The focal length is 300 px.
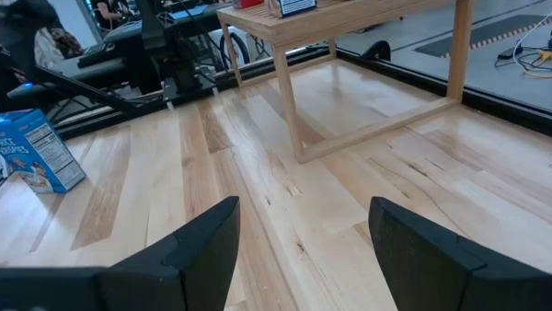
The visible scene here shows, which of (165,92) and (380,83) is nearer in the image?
(380,83)

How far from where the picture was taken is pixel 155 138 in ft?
1.858

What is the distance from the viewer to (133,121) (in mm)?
678

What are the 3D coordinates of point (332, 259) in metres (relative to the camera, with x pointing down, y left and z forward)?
(0.088, -0.048, 0.248)

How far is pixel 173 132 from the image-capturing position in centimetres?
57.2

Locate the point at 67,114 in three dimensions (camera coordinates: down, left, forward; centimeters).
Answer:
(-11.5, 58.5, 82.6)

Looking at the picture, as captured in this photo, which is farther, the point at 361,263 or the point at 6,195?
the point at 6,195

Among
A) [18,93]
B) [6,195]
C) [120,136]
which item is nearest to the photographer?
[6,195]

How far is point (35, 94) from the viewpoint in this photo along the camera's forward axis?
847mm

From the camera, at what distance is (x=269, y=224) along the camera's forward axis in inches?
11.54

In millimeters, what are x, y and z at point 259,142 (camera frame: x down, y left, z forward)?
(-20, 24, 449)

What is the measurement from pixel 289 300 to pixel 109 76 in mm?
1100

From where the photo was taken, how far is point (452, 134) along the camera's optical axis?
366mm

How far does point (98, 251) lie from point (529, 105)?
1.780ft

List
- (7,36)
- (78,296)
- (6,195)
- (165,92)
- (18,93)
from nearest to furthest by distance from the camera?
(78,296), (7,36), (6,195), (165,92), (18,93)

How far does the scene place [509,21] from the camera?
3.415 m

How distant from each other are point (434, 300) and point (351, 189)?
0.828ft

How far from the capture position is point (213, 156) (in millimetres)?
447

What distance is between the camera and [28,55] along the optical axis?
1.340ft

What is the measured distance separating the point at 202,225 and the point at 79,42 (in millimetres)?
4650

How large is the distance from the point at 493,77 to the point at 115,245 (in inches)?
113.39

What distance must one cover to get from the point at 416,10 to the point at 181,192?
1.199 ft

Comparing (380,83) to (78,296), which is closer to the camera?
(78,296)
